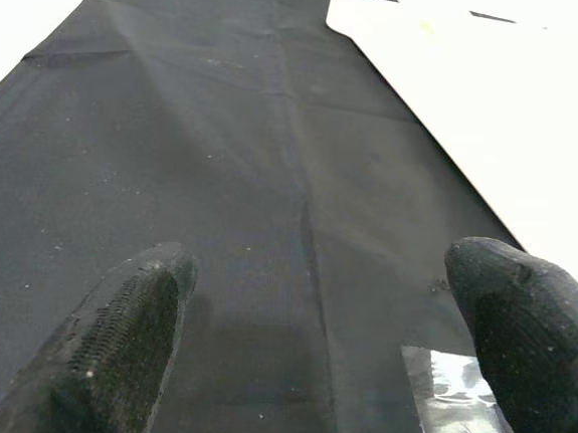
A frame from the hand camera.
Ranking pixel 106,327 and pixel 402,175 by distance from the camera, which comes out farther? pixel 402,175
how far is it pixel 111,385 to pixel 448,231 about 19.8 cm
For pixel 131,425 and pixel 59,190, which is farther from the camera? pixel 59,190
